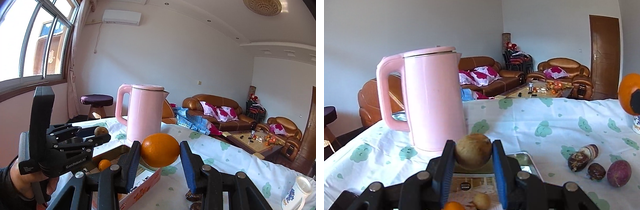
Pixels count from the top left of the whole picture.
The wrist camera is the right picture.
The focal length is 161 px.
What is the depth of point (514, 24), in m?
4.199
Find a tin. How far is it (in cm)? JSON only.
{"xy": [527, 157], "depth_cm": 25.1}
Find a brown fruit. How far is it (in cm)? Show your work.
Position in the image: (473, 150)
Endpoints: (455, 151), (491, 151)
Size in the image = 491 - 455 = 36 px
True size ~ 2.5 cm
Depth = focal length * true size / size in the image = 161 * 2.5 / 36 = 11.2 cm
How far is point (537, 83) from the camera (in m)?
2.407
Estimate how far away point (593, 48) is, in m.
3.121
